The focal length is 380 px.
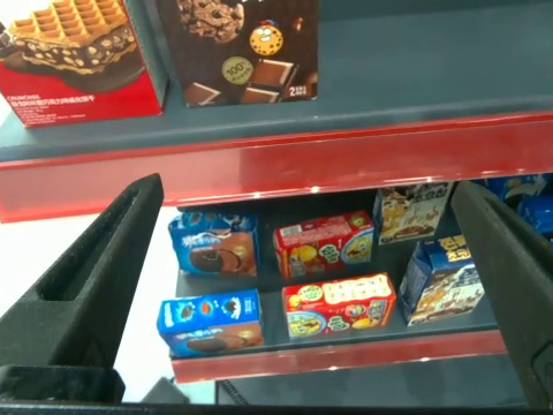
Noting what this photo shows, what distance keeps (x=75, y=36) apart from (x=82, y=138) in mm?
62

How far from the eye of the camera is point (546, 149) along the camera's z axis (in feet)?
0.804

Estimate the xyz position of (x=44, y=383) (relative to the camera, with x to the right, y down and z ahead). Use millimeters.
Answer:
(-40, 30, 64)

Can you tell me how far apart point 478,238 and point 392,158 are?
0.137 meters

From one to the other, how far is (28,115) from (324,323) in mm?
432

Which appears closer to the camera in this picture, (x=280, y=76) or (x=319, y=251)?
(x=280, y=76)

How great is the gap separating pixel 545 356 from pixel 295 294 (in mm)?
445

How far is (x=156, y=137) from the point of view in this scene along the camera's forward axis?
0.241 metres

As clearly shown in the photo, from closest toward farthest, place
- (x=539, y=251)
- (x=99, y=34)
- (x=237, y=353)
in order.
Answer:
1. (x=539, y=251)
2. (x=99, y=34)
3. (x=237, y=353)

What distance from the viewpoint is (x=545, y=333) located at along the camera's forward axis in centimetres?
8.3

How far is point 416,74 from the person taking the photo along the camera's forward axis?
267 millimetres

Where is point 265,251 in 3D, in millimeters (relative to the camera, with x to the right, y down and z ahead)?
(-19, 77, 649)

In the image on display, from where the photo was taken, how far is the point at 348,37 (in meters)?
0.304

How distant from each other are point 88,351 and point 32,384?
16mm

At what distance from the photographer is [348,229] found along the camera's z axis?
0.589 metres

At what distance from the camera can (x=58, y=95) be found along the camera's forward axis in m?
0.234

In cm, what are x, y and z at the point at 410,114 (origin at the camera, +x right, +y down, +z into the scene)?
(8.6, -5.9, 24.1)

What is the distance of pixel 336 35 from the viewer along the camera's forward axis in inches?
12.11

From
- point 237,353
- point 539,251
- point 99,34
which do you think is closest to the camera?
point 539,251

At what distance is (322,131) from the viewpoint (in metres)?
0.237

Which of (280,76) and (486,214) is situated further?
(280,76)

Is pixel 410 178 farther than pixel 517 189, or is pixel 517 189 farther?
pixel 517 189

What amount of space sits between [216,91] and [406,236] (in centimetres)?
49.9
